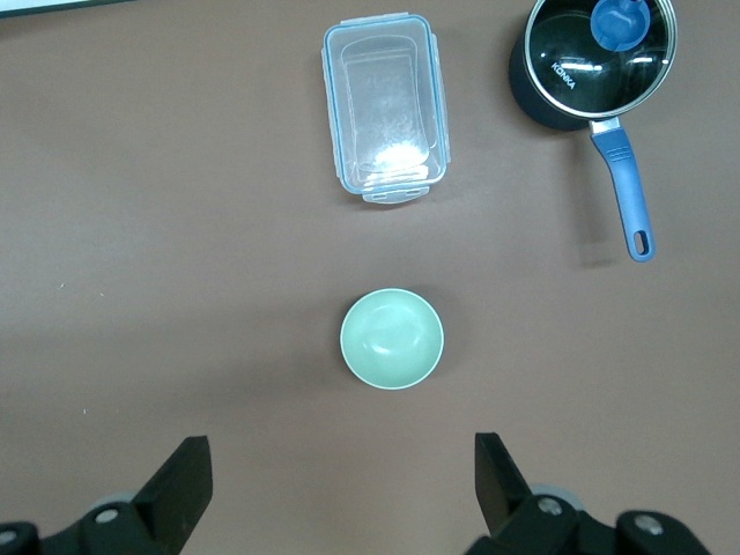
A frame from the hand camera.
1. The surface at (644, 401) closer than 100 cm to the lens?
Yes.
